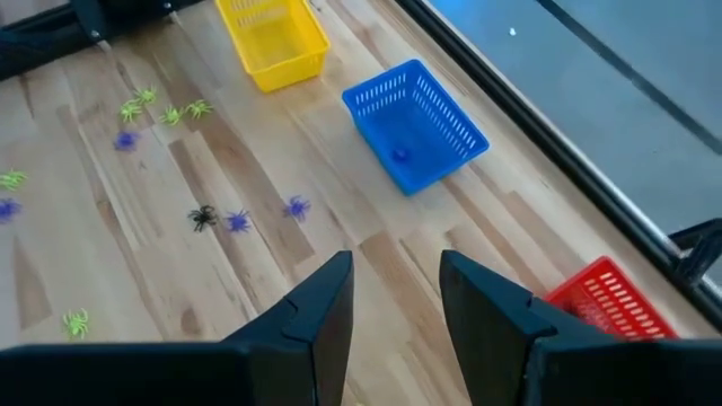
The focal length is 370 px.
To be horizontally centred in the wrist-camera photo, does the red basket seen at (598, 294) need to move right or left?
left

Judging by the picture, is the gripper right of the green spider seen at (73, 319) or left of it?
right

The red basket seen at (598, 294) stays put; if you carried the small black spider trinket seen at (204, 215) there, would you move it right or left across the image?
right

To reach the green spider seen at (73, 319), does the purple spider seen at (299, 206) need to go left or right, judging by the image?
left

